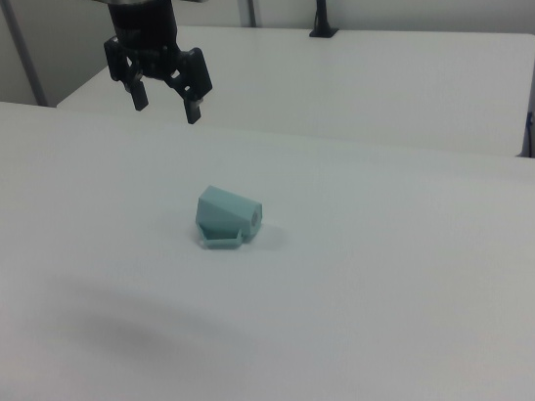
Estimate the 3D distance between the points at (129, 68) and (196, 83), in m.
0.10
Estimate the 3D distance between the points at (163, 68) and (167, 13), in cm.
6.9
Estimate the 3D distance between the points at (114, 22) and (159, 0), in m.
0.06
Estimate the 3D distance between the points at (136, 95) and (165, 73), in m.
0.09
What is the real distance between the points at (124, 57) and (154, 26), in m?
0.12
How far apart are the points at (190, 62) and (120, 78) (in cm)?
13.9
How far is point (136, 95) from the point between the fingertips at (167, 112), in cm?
4.9
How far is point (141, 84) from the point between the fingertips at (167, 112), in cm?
5.4
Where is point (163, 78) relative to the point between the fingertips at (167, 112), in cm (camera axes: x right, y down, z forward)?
0.2, -3.7, -6.3
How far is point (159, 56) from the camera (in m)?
0.73
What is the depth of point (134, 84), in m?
0.80
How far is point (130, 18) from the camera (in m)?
0.68
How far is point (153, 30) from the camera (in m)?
0.69
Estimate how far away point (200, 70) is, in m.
0.72
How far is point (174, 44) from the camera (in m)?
0.72
